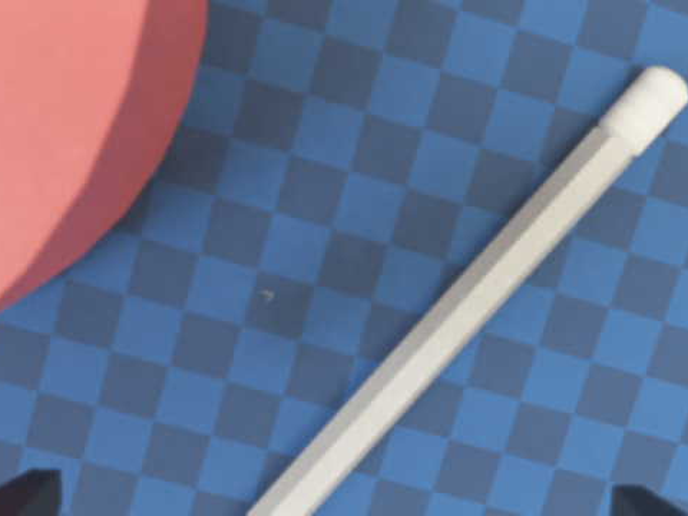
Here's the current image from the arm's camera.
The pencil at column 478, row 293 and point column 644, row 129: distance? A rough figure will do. They're about 3 centimetres apart.
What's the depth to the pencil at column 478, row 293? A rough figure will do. Close to 13 centimetres.
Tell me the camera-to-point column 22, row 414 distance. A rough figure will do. Estimated at 13 centimetres.
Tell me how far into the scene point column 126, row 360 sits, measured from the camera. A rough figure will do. Depth: 13 centimetres.
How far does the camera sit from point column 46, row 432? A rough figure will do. Looks like 13 centimetres.
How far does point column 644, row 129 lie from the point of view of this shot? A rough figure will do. Somewhere near 12 centimetres.
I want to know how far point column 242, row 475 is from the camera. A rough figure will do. Approximately 14 centimetres.
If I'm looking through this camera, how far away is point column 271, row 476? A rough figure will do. 14 centimetres, roughly.
